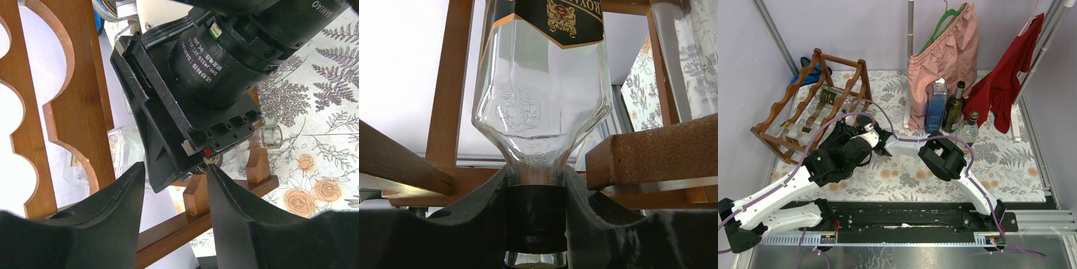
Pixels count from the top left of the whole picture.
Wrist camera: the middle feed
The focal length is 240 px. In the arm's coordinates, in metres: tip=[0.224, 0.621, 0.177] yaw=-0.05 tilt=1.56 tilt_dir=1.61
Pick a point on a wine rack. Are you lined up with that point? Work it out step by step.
Wine rack: pixel (680, 151)
Where the gripper would land, going straight down: (537, 166)
Offset right in the picture ~ 0.081 m
Offset up in the picture ~ -0.036 m (as if seen from straight overhead; perspective puts the point's pixel above the landing spot)
Picture right, in the arm's axes = (cos(yaw), sin(yaw)) = (cos(-0.05), sin(-0.05)) = (0.999, -0.050)
Picture up, in the arm's axes = (-sin(yaw), cos(yaw)) = (0.050, 0.999)
Move = offset right * picture right + offset up * picture up = 0.081 * (0.999, -0.050) + (-0.036) * (0.050, 0.999) = (0.079, -0.040) m
New position = tip + move = (0.224, 0.621) + (0.079, -0.040) = (0.303, 0.581) m
Length of the move = sqrt(0.079**2 + (-0.040)**2) = 0.089 m
Lined up (within 0.02 m)? 0.089 >= 0.02, so no
